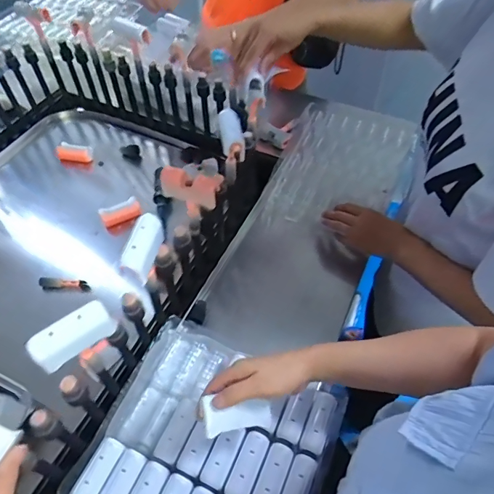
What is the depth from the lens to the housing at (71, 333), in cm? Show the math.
Edge pixels: (33, 360), (108, 312)
True size across the view ≈ 8.8 cm
Size in the image = √((108 − 33)² + (360 − 312)²) = 89 px
Focal length ≈ 410 px
Depth = focal length × true size / size in the image = 410 × 8.8 / 89 = 40.5 cm
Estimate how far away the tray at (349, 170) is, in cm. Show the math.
Edge pixels: (272, 172), (413, 172)
True size across the view ≈ 28.7 cm
Size in the image = 413 − 272 = 141 px
Depth = focal length × true size / size in the image = 410 × 28.7 / 141 = 83.5 cm
